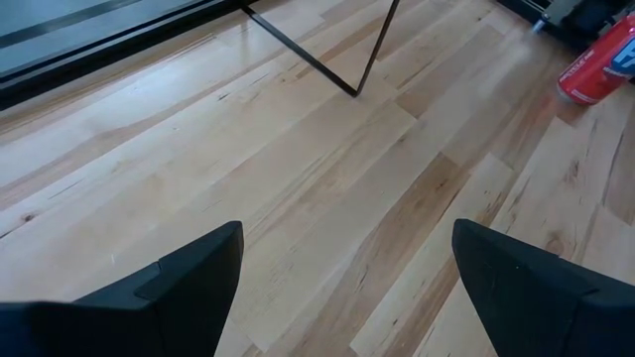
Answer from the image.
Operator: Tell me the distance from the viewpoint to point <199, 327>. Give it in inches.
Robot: Roughly 3.0 in
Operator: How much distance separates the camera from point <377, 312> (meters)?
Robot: Roughly 0.267 m
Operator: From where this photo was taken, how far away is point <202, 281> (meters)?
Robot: Roughly 0.078 m
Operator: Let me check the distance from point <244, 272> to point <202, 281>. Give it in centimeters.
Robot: Roughly 19.4 cm
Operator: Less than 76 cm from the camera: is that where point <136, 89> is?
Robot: Yes
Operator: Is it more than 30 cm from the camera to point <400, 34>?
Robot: Yes
